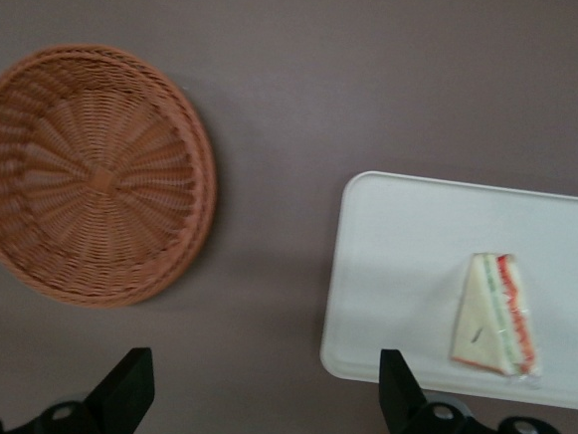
What's the depth of the basket at (87, 175) in this frame, in centimeters? Digits only. Answer "n/a" if you can't see it.
Answer:
47.9
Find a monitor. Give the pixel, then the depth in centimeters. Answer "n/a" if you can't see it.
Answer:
n/a
